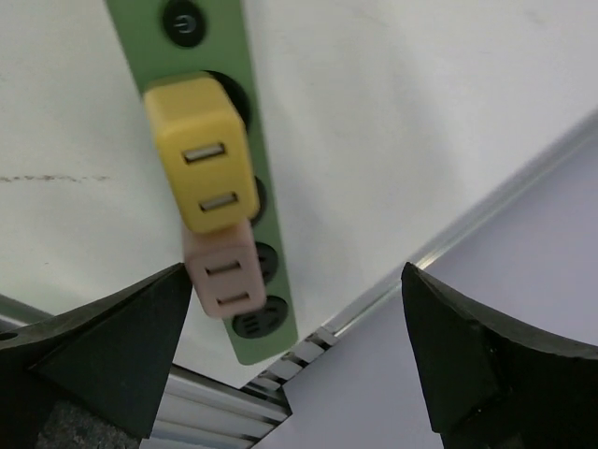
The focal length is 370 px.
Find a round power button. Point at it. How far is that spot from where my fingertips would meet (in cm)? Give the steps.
Where the fingertips would meet: at (293, 268), depth: about 14.9 cm
Round power button: at (183, 22), depth: about 12.8 cm
Forward = object depth - fingertip depth = 12.8 - 14.9 = -2.1 cm
Right of the fingertips: about -3.8 cm
Down from the fingertips: about -8.9 cm
Total distance = sqrt(forward^2 + right^2 + down^2) = sqrt((-2.1)^2 + (-3.8)^2 + (-8.9)^2) = 9.9 cm
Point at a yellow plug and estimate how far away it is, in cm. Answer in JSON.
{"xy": [200, 137], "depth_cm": 10.6}
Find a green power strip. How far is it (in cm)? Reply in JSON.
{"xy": [171, 37], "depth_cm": 12.9}
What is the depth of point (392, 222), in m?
0.289
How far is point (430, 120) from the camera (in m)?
0.243
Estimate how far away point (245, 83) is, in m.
0.150
